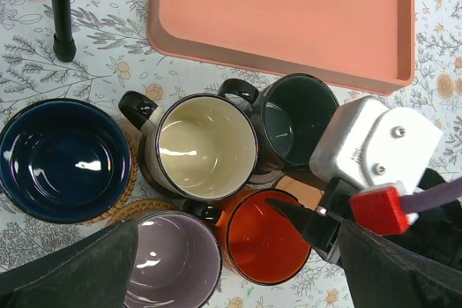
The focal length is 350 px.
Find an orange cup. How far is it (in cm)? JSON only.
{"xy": [264, 250], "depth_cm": 35.7}
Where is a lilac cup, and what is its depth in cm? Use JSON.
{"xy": [176, 269], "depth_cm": 35.4}
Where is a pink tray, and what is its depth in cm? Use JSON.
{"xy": [338, 26], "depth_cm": 44.0}
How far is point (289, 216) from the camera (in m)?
0.272
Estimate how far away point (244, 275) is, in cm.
30.1
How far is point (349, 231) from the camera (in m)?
0.139
